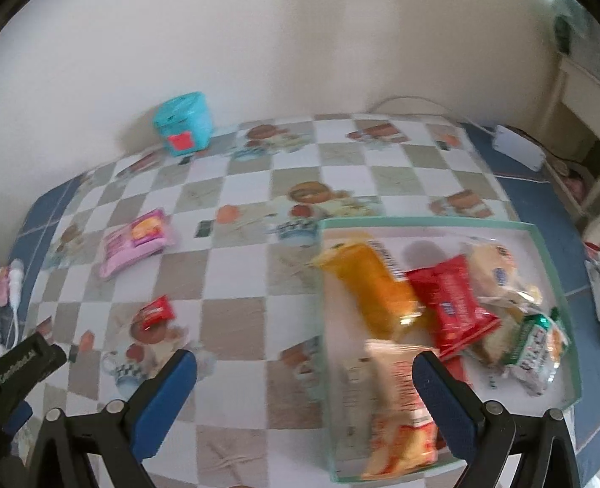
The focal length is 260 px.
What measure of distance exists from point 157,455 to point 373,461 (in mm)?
194

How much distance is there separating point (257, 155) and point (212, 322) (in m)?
0.25

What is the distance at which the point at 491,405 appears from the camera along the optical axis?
2.11 inches

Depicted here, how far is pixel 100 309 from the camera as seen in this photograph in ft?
0.80

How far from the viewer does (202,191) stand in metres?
0.34

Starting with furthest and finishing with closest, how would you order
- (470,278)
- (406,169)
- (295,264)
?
(406,169)
(295,264)
(470,278)

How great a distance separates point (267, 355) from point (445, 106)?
0.53m

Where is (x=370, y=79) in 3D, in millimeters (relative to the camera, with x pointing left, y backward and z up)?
(-120, -379, 292)

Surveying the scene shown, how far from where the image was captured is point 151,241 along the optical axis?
0.858ft

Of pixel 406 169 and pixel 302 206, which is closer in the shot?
pixel 302 206

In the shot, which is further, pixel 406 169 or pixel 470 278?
pixel 406 169

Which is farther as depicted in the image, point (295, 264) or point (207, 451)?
point (295, 264)

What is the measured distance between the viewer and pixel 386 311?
0.598 ft

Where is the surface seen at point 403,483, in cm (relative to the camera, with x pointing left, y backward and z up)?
(-8.7, -13.1, -19.3)

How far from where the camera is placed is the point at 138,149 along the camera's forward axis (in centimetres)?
43.7

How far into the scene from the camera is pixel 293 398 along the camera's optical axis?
0.19 metres

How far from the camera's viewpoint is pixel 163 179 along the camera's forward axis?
0.37 meters

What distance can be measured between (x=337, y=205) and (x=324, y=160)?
0.293 feet

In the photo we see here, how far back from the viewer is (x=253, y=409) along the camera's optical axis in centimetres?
18.2

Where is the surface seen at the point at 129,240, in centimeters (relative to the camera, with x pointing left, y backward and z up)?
(19.6, -25.4, 1.0)

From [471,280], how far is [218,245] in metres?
0.26

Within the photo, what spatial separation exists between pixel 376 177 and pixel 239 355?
269 mm

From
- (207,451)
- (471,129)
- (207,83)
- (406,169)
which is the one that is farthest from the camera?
(471,129)
